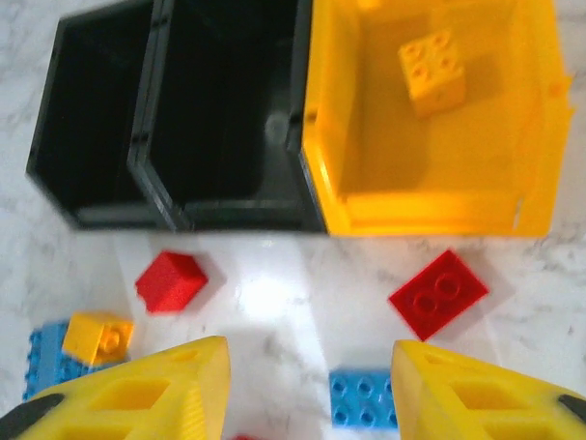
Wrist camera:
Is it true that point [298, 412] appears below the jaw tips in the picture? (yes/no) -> Yes.
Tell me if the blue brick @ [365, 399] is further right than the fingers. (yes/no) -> yes
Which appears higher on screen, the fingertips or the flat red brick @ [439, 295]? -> In the image, the flat red brick @ [439, 295] appears higher than the fingertips.
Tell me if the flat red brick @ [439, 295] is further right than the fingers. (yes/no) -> yes
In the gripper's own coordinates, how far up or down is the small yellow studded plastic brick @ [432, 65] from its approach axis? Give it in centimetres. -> Go 5.7 centimetres up.
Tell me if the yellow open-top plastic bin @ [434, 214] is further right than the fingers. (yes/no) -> yes
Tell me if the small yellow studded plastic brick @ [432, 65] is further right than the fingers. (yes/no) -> yes
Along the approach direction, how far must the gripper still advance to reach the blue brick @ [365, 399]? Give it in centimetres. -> 8.4 centimetres along the approach axis.
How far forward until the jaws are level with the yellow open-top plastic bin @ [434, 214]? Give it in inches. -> Roughly 4.8 inches ahead of the tips.
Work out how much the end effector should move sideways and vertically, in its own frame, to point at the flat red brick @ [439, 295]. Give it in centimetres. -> You'd move 7.2 centimetres right and 6.1 centimetres down.
